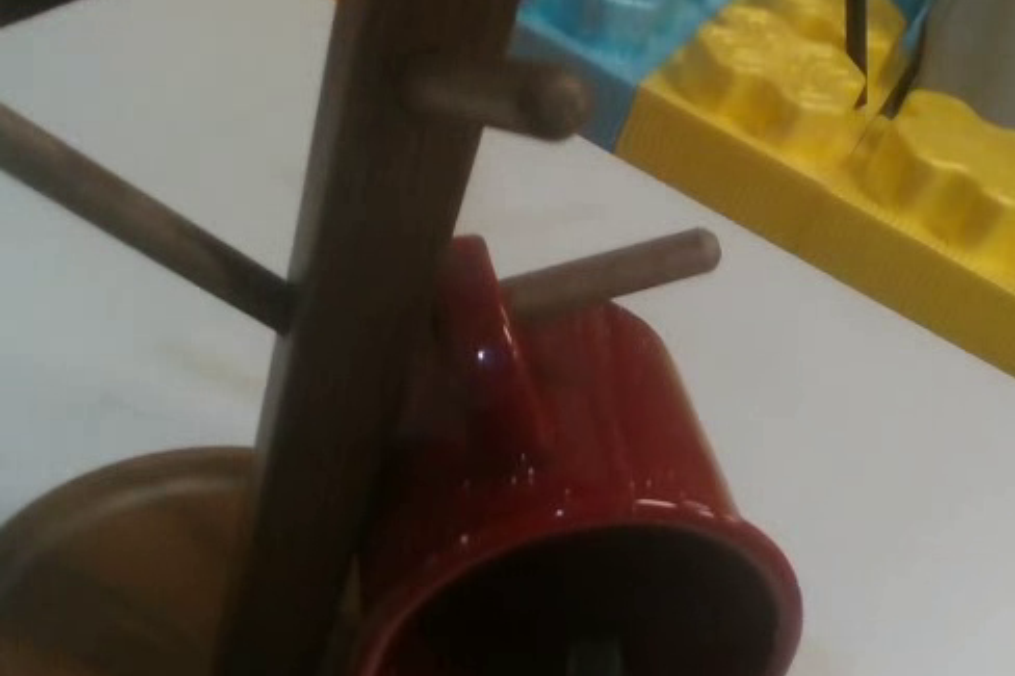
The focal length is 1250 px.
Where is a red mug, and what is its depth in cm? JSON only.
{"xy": [556, 510], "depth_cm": 24.3}
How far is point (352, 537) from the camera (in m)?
0.281
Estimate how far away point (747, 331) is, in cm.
54.3
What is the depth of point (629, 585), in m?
0.317
